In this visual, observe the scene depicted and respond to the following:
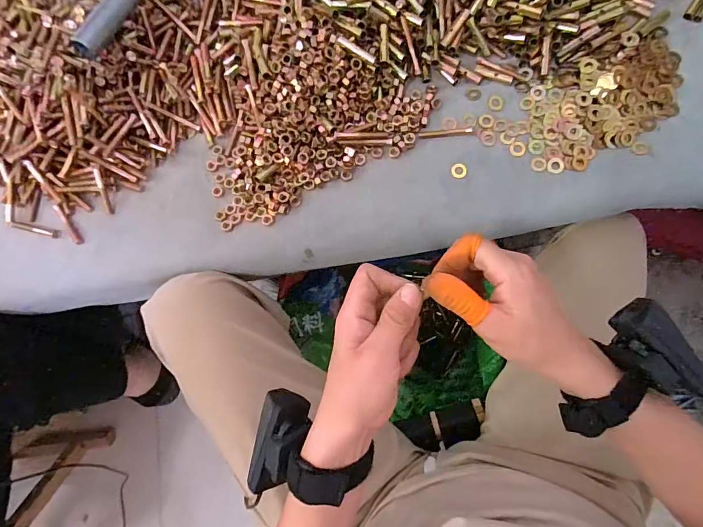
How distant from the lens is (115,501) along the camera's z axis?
0.833 metres

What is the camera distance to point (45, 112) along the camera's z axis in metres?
0.459

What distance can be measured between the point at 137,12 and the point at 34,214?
0.257 m

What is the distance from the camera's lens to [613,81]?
1.266ft

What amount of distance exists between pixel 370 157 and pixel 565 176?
8.13 inches

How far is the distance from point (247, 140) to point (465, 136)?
240 mm

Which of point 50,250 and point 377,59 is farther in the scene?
point 50,250

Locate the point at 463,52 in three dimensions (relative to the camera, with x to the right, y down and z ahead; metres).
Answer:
(0.126, -0.234, 0.431)

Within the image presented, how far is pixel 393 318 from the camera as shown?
0.267 metres

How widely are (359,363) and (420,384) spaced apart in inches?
13.97

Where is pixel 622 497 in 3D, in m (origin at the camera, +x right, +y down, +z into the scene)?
(0.267, 0.230, 0.366)

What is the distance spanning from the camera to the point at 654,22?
15.64 inches

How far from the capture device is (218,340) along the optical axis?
0.414 meters

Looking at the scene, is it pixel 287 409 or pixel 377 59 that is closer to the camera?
pixel 287 409

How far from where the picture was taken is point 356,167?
1.425ft

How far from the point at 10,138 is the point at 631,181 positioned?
26.42 inches

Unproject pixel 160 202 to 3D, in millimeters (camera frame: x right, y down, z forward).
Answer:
(-212, -69, 470)

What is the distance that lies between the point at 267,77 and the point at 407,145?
0.164 meters

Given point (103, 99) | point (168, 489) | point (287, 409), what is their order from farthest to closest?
point (168, 489) → point (103, 99) → point (287, 409)

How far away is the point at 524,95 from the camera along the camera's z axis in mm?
414

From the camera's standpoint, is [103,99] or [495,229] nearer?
[495,229]

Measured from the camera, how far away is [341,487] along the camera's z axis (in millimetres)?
271

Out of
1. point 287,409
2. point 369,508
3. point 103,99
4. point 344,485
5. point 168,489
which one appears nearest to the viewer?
point 344,485
